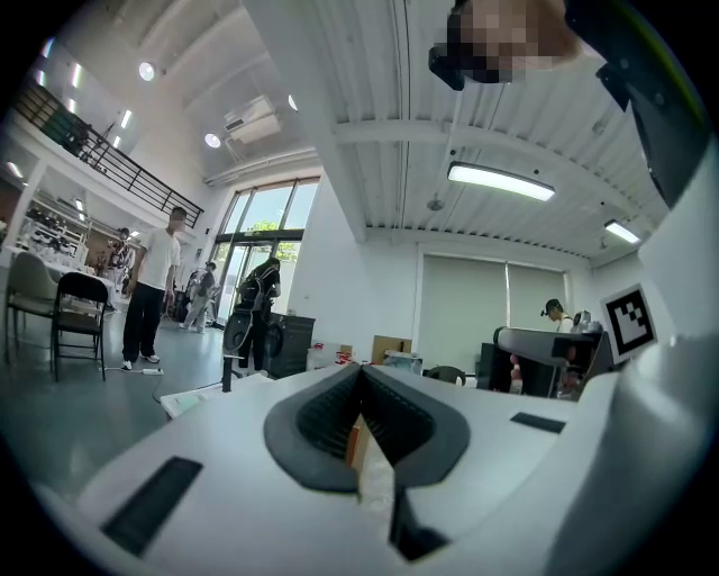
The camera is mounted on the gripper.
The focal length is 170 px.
**Which has the larger distance to the camera, point 462,357 or point 351,173?
A: point 462,357
B: point 351,173**
A

**Which has the larger distance to the camera, point 421,161 or point 367,182?
A: point 367,182
B: point 421,161**
A

**camera to point 385,204 distance pls
A: 476 cm
B: 678 cm
C: 235 cm
D: 335 cm**
C

**depth from camera for point 357,219
A: 246 cm
B: 94 cm
C: 59 cm
D: 152 cm**
A

